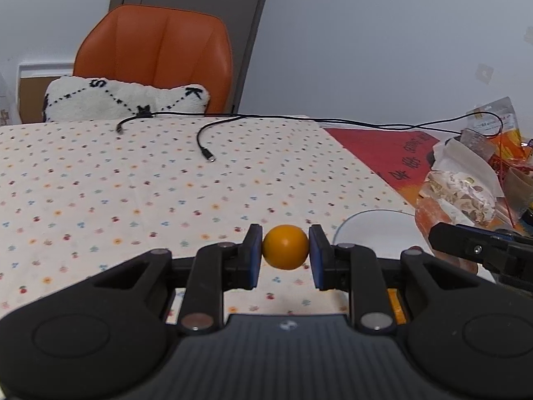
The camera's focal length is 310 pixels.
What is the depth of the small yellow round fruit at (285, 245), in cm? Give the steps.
Actual size ≈ 2.1 cm
Edges: (285, 224), (285, 269)
Size in the image = 269 − 224 = 45 px
Distance from the camera = focal length × actual size ÷ size in the image = 310 × 2.1 ÷ 45 = 14.5 cm
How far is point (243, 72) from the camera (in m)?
1.836
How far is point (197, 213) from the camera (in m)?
0.311
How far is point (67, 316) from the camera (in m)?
0.050
